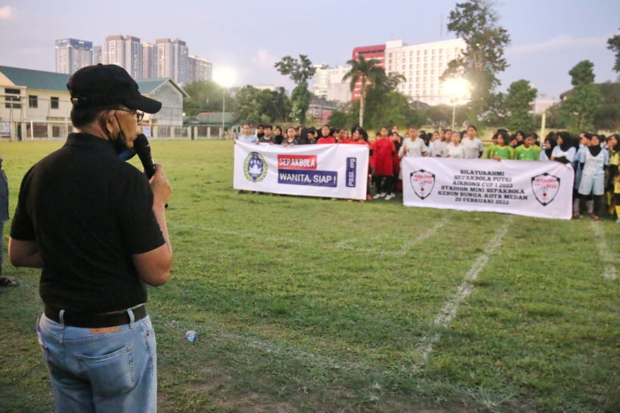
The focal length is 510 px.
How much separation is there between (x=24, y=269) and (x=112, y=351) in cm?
497

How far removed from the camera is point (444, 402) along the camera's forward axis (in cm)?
324

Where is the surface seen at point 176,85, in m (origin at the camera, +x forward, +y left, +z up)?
(67.31, 17.59, 15.89)

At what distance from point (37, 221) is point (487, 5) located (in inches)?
2503

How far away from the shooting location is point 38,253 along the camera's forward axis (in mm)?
1900

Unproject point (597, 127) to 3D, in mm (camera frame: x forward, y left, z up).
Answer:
(54281, -30487, 8424)

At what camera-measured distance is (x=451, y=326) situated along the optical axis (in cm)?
443

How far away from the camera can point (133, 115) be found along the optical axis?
5.79 feet

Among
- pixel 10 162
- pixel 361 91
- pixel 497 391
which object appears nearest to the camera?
pixel 497 391

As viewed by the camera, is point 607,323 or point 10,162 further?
point 10,162

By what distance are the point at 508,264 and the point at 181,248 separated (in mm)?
4321

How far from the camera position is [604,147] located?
1083 cm

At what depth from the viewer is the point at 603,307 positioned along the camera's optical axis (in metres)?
5.01

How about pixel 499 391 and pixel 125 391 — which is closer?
pixel 125 391

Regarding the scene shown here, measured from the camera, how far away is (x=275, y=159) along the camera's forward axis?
42.1ft

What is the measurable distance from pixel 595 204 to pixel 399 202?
417 cm

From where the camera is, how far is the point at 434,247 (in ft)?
24.5

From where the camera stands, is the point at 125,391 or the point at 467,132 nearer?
the point at 125,391

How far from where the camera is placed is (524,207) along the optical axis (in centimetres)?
1068

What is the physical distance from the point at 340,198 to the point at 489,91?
167ft

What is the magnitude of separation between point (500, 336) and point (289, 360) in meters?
1.80

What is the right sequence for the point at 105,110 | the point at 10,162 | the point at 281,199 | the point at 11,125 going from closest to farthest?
the point at 105,110 → the point at 281,199 → the point at 10,162 → the point at 11,125

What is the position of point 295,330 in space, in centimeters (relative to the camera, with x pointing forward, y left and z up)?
(429, 12, -104)
